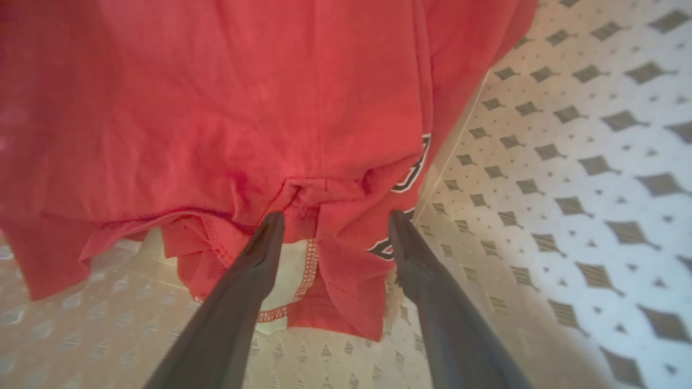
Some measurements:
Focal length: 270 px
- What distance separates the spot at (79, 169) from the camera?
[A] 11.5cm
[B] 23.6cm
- [A]
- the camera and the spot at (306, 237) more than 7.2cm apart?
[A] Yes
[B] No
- [A]
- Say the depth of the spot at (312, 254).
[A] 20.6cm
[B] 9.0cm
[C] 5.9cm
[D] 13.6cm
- [D]
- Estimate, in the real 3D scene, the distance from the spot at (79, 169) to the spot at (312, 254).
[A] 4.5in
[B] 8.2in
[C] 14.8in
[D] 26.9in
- [A]
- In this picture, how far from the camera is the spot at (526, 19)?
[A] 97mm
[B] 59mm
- [A]
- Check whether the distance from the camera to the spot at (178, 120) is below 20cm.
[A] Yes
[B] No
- [A]
